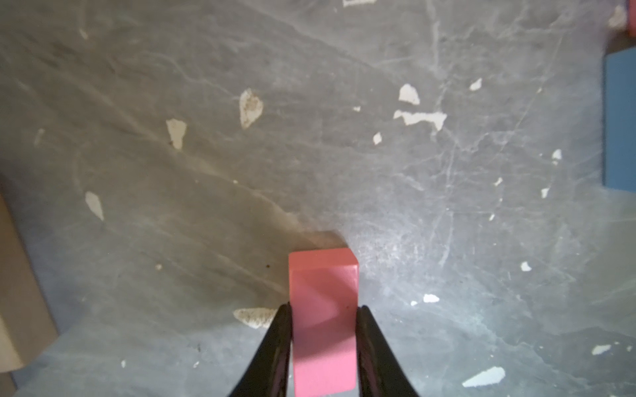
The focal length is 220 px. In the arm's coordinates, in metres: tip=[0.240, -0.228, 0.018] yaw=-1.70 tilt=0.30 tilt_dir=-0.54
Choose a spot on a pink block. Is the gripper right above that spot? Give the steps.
Pink block: at (323, 270)
Spot straight below the gripper: (320, 317)
Offset right in the image: about 0.001 m
Offset up in the image: about 0.022 m
Image right, in the arm's axes = (cos(yaw), sin(yaw)) = (cos(-1.70), sin(-1.70)) = (-0.129, -0.992)
Image up, in the arm's axes = (-sin(yaw), cos(yaw)) = (0.992, -0.129)
Move = offset right * image right + offset up * image up = 0.001 * (-0.129, -0.992) + 0.022 * (0.992, -0.129) = (0.022, -0.004) m
Target = tip + move = (0.240, -0.228) + (0.022, -0.004) = (0.262, -0.232) m
Distance to move = sqrt(0.022^2 + (-0.004)^2) = 0.022 m
Lined up (within 0.02 m)? 0.022 >= 0.02, so no
